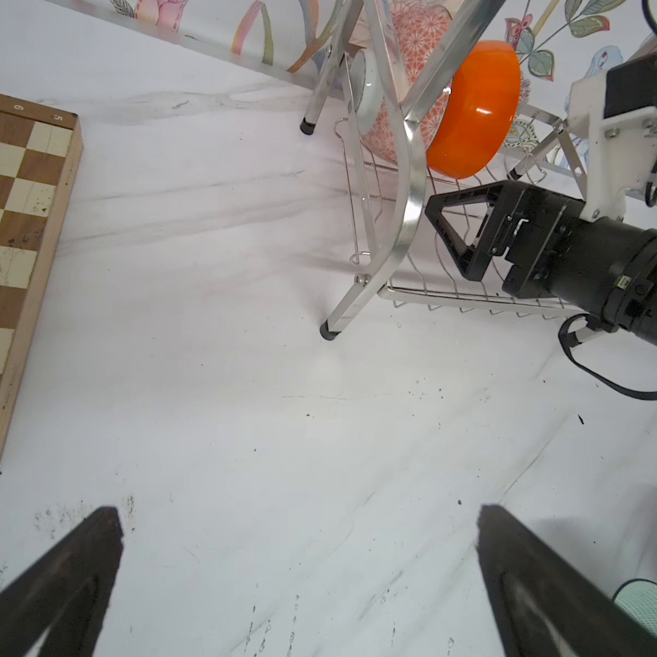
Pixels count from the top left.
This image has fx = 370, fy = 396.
image from the wrist: is it up or down to get on the orange bowl at (487, 83)
Reply in plain English. Answer: Up.
What distance along the pointing axis separates the jaws from the orange bowl at (487, 83)? (Unit: centimeters) Reply in plain English. Answer: The orange bowl at (487, 83): 28.8 centimetres.
The gripper must shift which way to line up with the orange bowl at (487, 83), left or right? Reply in plain English. Answer: Right for the orange bowl at (487, 83).
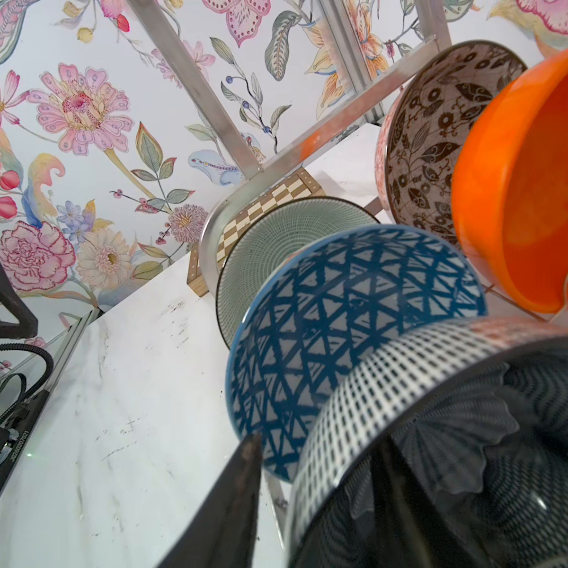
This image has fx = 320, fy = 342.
image from the wrist: is it up or down to get on the leaf-patterned bowl at (445, 99)
Reply in plain English. Answer: Up.
What distance along the pointing axis separates the jaws from the leaf-patterned bowl at (445, 99)? (Unit: centimeters) Reply in plain English. Answer: The leaf-patterned bowl at (445, 99): 18.3 centimetres.
The gripper must shift which way to line up with the leaf-patterned bowl at (445, 99), left or right? Reply in plain English. Answer: Right for the leaf-patterned bowl at (445, 99).
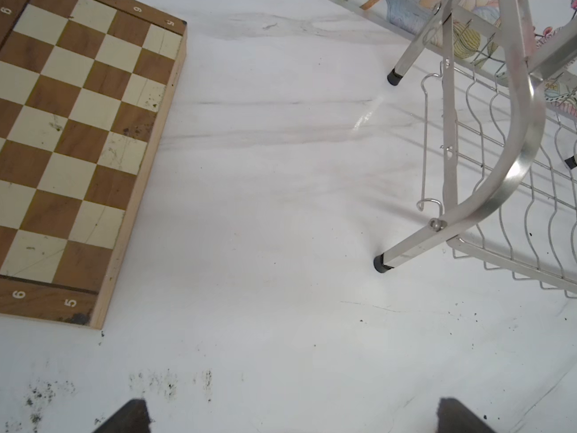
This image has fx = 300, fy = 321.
image from the wrist: is it up or down to get on the brown-and-cream chessboard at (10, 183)
Reply in plain English. Answer: Up.
What distance along the pointing axis separates the jaws from the brown-and-cream chessboard? (Unit: centimeters) Reply in plain English. Answer: The brown-and-cream chessboard: 11.5 centimetres.
The gripper must shift which way to line up with the brown-and-cream chessboard, left or right? Reply in plain English. Answer: Left for the brown-and-cream chessboard.
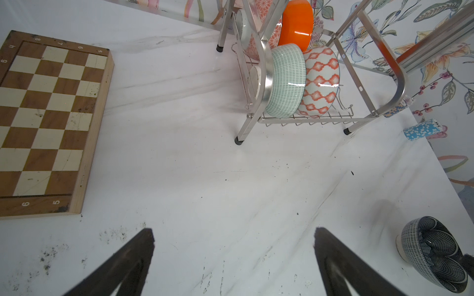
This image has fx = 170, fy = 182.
image from the wrist: is it up or down to get on the pale mint green bowl at (288, 59)
Reply in plain English. Answer: Up.
What distance along the pointing axis separates the jaws from the pale mint green bowl at (288, 59)? (Unit: centimeters) Reply in plain English. Answer: The pale mint green bowl at (288, 59): 19.6 centimetres.
The gripper must shift which way to line up with the glossy orange bowl at (297, 23), left or right? Reply in plain English. Answer: Right for the glossy orange bowl at (297, 23).
